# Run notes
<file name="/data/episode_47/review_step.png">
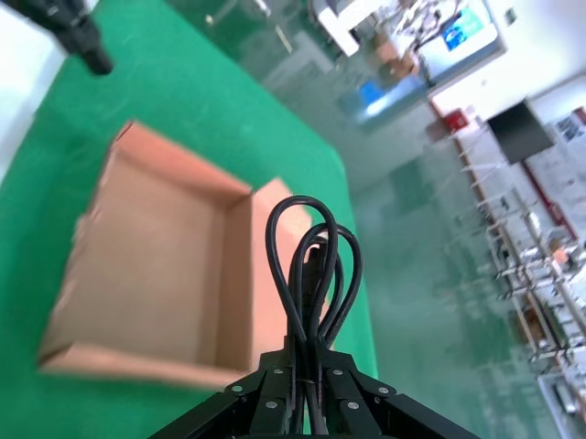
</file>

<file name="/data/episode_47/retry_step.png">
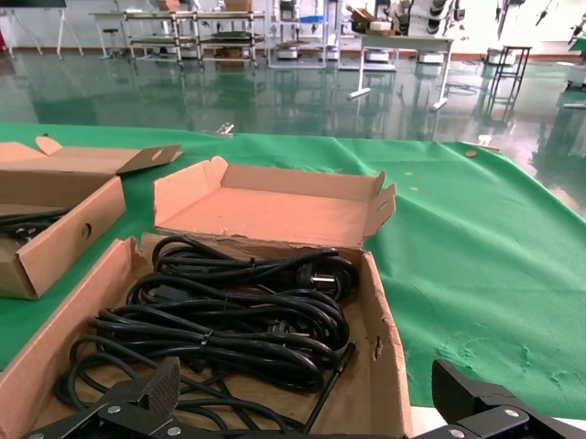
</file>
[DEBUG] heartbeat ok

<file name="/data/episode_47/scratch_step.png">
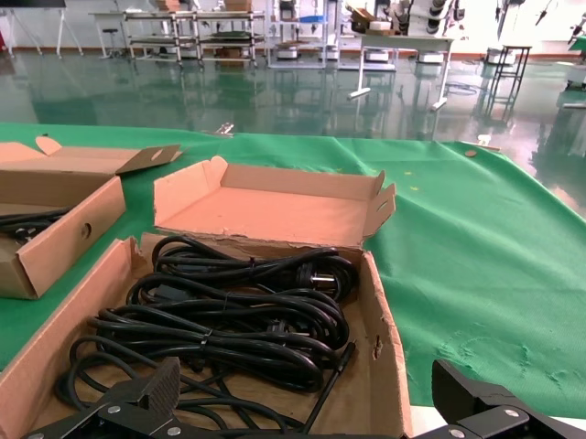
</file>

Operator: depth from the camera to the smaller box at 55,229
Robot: 0.35 m.
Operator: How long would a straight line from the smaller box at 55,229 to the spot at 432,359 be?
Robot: 0.37 m.
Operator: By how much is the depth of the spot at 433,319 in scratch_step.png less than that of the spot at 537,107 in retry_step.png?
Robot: 2.79 m.
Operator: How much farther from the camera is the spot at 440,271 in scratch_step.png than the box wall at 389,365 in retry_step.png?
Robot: 0.14 m.
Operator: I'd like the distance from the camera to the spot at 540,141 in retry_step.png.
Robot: 2.51 m.
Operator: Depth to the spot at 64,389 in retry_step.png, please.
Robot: 0.26 m.
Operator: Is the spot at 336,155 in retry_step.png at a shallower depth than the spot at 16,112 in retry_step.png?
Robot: Yes.
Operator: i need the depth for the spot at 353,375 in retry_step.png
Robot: 0.27 m.
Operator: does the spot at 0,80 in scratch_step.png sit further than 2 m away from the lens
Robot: Yes.
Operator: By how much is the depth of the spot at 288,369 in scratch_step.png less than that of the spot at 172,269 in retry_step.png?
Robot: 0.09 m.
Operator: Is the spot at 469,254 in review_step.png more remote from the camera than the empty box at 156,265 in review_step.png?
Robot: Yes.
